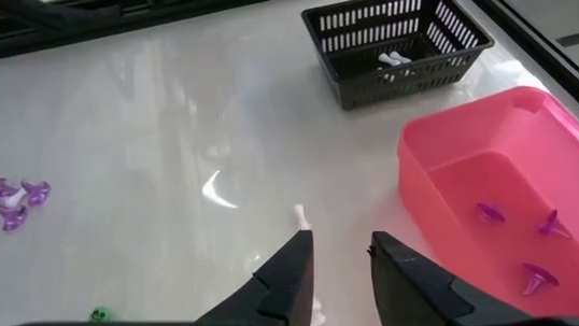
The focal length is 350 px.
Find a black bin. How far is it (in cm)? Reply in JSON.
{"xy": [359, 28], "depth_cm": 37.7}
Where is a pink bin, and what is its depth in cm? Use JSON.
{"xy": [504, 152], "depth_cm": 30.7}
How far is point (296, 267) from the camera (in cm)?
7.9
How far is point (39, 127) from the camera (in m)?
0.353
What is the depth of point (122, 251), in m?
0.275
